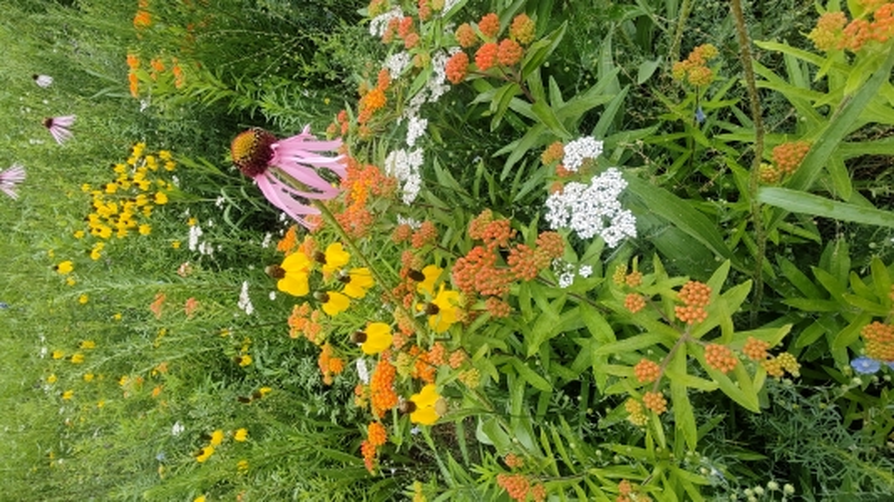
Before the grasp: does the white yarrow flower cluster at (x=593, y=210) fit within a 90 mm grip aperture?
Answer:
yes
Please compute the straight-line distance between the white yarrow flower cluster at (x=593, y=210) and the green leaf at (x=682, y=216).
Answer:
roughly 69 mm
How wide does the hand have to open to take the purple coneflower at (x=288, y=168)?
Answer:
roughly 60 mm
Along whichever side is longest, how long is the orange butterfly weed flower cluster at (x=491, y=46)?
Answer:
roughly 72 mm
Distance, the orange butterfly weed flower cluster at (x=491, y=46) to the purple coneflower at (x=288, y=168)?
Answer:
roughly 172 mm
